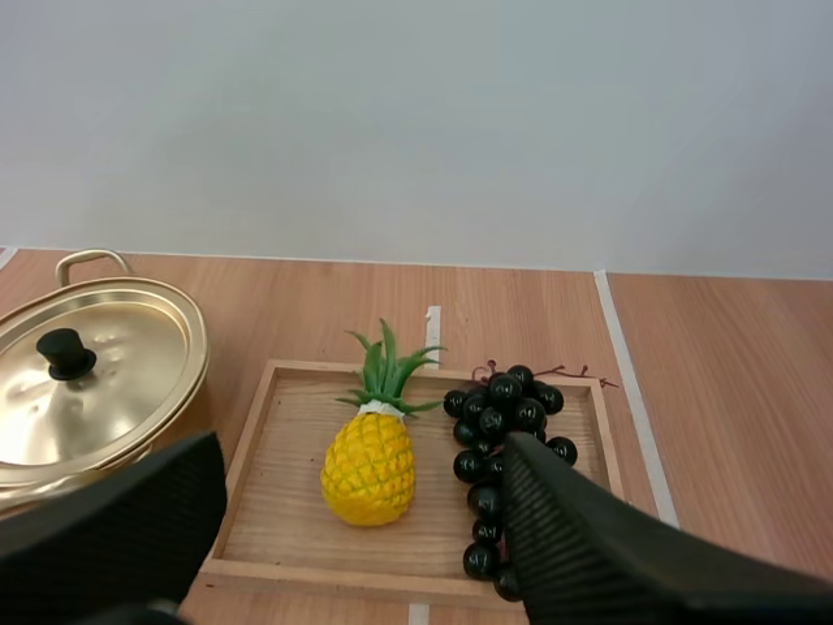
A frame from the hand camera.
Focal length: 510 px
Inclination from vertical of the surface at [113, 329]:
82°
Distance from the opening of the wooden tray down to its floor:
1.6 centimetres
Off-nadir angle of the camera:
44°
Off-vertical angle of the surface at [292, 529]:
90°
